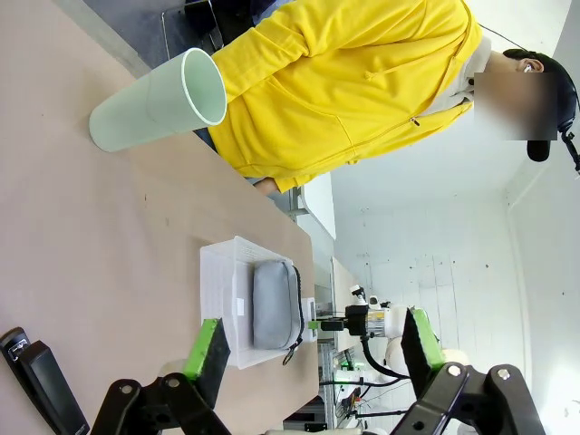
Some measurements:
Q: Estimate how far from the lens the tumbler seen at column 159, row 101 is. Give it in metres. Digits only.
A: 0.29
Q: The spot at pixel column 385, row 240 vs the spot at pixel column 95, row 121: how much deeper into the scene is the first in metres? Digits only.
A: 2.98
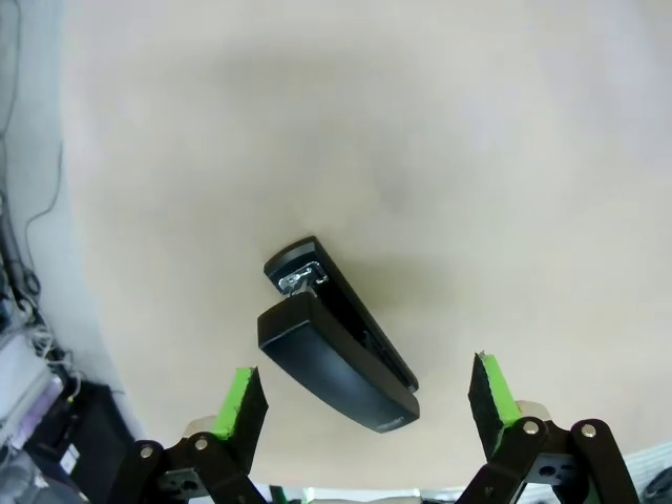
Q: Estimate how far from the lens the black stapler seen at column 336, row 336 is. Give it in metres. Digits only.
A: 0.16
